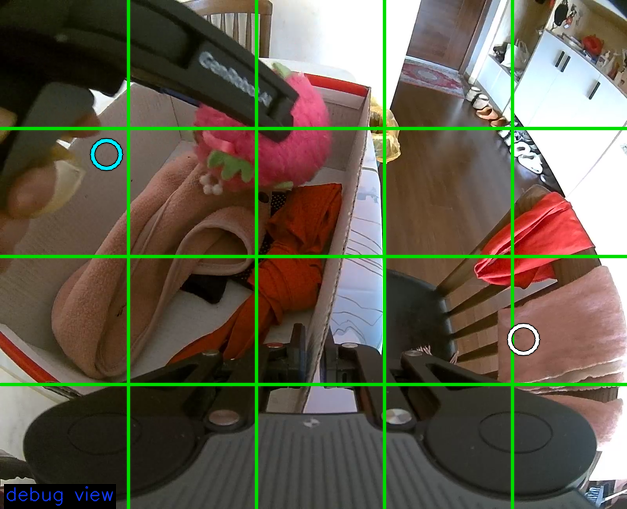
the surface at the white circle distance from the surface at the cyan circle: 81.6 centimeters
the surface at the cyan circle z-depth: 20.1 centimeters
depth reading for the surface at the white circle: 53.2 centimeters
